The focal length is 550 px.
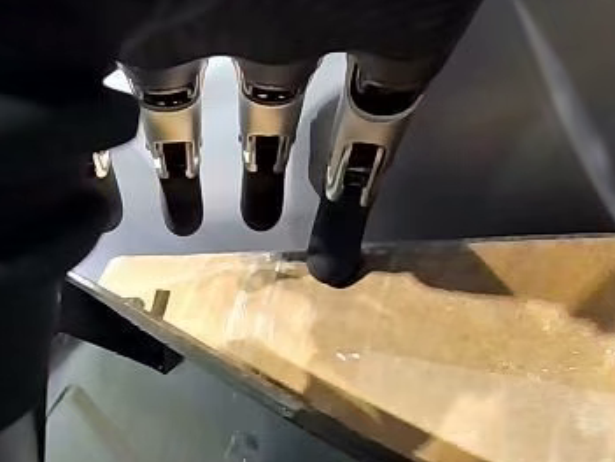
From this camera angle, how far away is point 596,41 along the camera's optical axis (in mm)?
159

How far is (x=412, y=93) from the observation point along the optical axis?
0.389ft

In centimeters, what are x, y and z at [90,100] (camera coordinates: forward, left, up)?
(5.8, 2.3, 1.3)

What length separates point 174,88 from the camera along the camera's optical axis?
135 mm

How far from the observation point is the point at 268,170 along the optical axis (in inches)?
6.39

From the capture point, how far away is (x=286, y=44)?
90 millimetres

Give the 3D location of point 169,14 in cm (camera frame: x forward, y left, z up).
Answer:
(6.7, 1.6, 2.5)

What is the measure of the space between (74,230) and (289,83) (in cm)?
8.3

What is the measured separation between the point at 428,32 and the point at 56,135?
60mm

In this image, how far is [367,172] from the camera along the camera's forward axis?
138 mm

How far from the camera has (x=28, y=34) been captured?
0.05m

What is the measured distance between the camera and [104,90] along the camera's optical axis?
0.201 ft

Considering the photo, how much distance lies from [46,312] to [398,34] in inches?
2.55

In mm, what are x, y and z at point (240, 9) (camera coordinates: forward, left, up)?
(79, 9, 29)

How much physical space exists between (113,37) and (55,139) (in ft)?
0.04

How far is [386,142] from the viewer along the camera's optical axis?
0.430 ft
